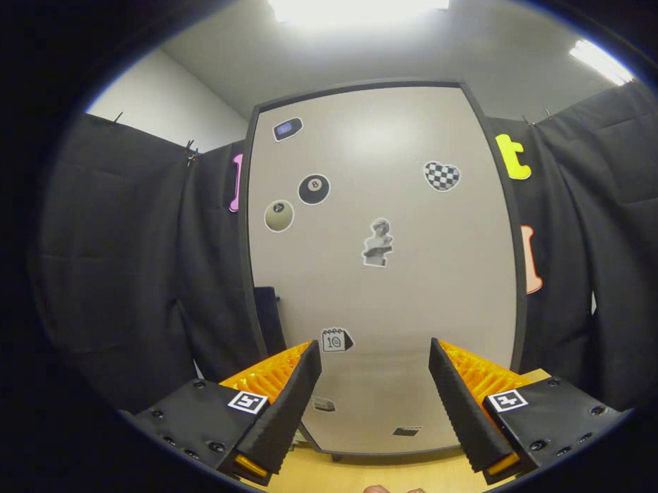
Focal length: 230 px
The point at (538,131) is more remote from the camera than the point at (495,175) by 316 mm.
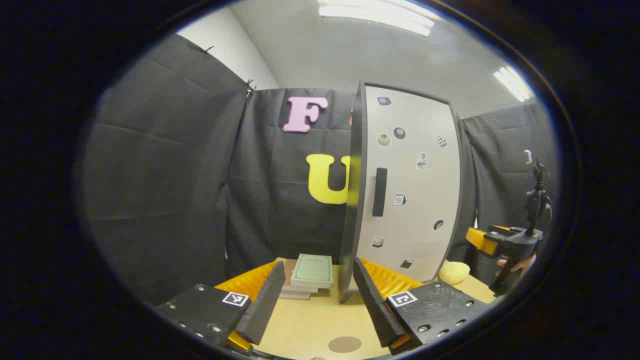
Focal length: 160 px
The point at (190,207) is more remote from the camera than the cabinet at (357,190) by 157 mm.
